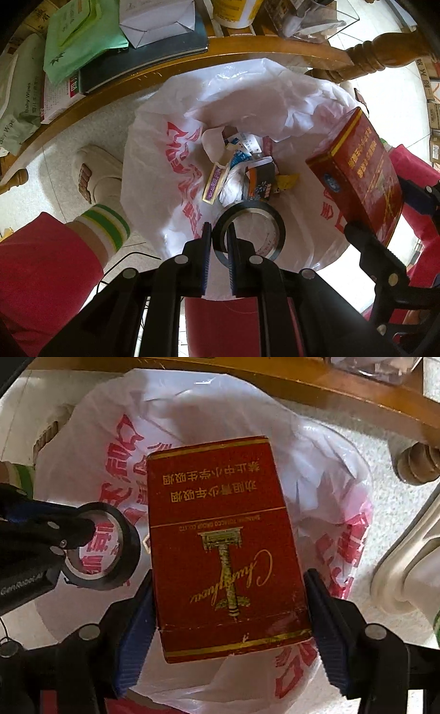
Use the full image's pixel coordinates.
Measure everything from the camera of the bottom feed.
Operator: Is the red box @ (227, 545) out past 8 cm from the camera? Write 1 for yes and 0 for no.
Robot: 1
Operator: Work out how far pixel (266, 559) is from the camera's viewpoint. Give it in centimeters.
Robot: Around 10.5 cm
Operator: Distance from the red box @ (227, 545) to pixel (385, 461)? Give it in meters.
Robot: Around 0.358 m
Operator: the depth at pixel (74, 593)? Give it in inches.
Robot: Around 9.4 in
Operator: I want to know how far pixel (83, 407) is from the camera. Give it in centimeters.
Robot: Around 19.4 cm
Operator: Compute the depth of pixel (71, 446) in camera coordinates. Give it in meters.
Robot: Around 0.201 m
